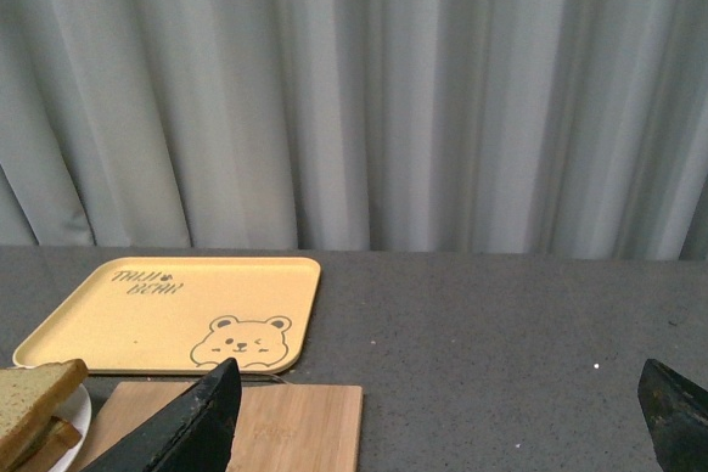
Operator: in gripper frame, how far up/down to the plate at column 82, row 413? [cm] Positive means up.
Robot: -25.4
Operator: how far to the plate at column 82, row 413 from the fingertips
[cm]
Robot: 43.7
